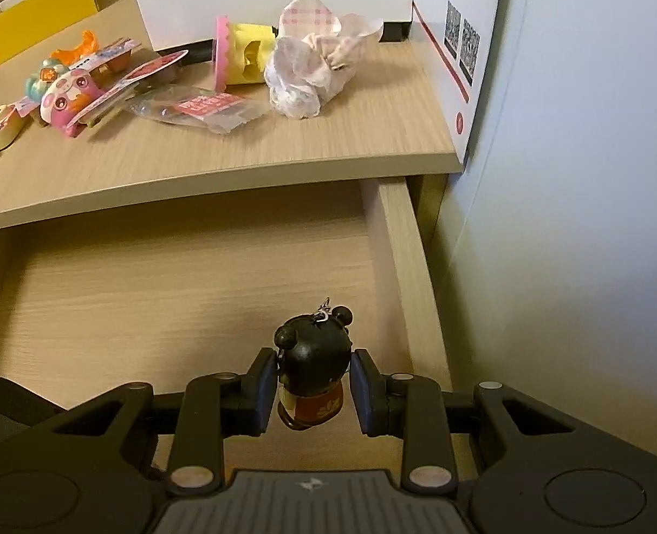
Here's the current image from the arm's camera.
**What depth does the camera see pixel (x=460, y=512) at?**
It's about 49 mm away.

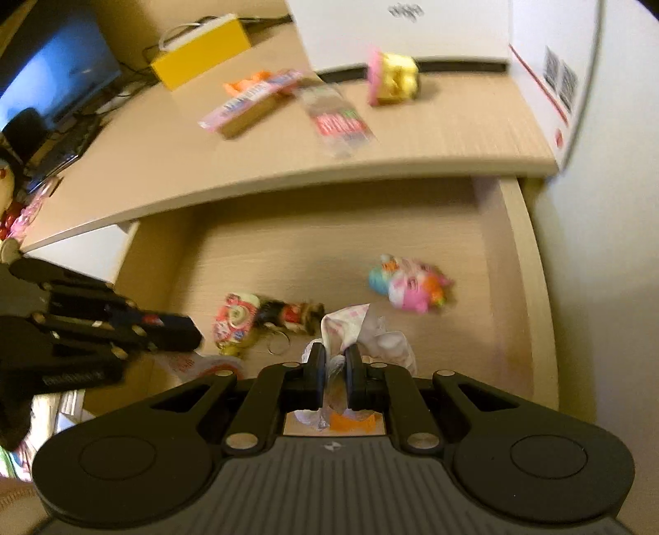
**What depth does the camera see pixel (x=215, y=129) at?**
It's about 291 mm away.

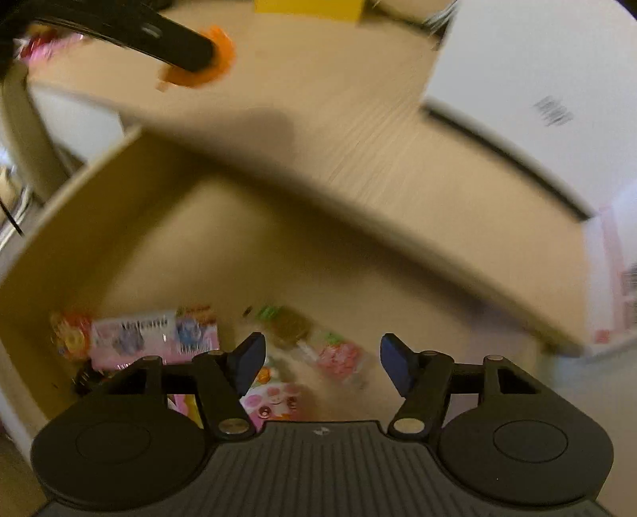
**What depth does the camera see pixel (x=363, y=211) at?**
It's about 179 mm away.

